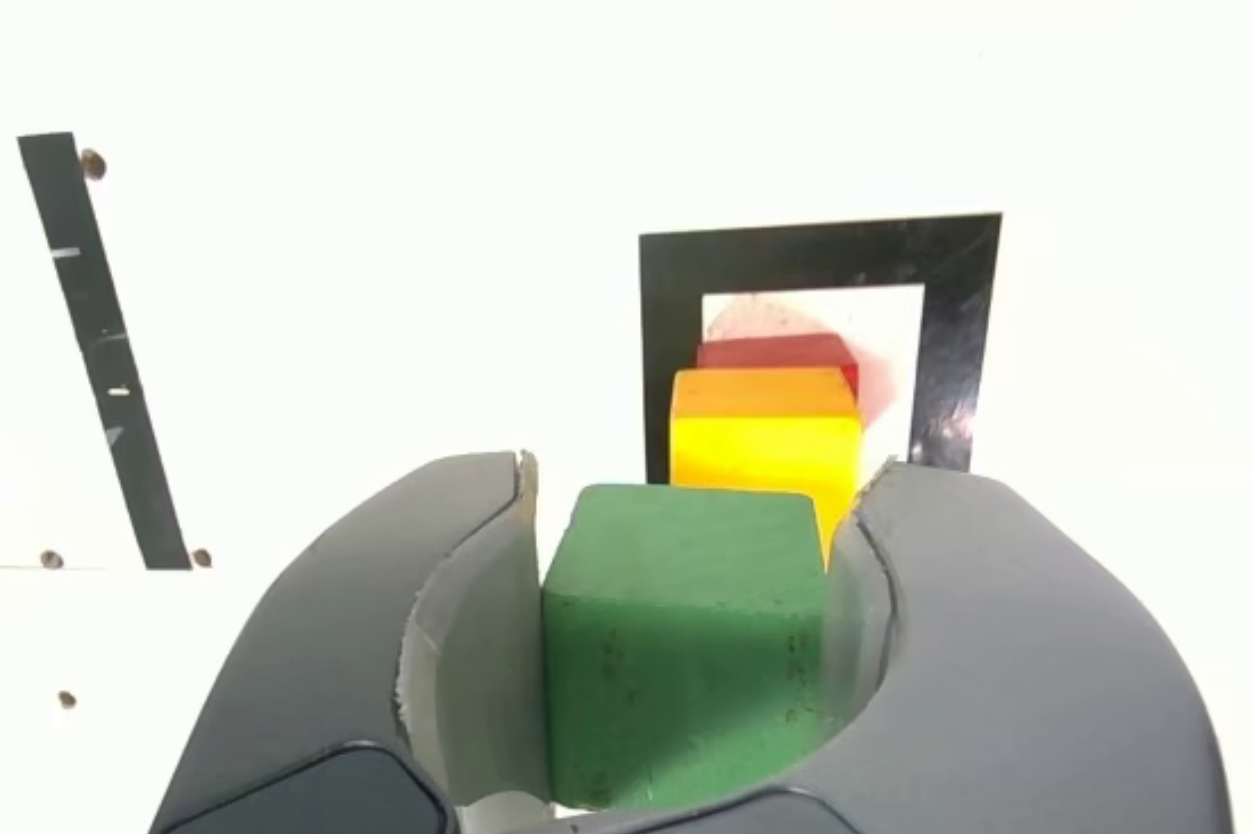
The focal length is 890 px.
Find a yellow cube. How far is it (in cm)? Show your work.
Pixel: (766, 430)
Endpoints: (671, 463), (857, 463)
Apparent size = 857 − 671 = 186 px
True size ≈ 4.0 cm
Depth = focal length × true size ÷ apparent size = 890 × 4.0 ÷ 186 = 19.1 cm
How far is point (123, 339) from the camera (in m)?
0.30
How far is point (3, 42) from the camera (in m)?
0.26
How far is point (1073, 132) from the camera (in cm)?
22.7
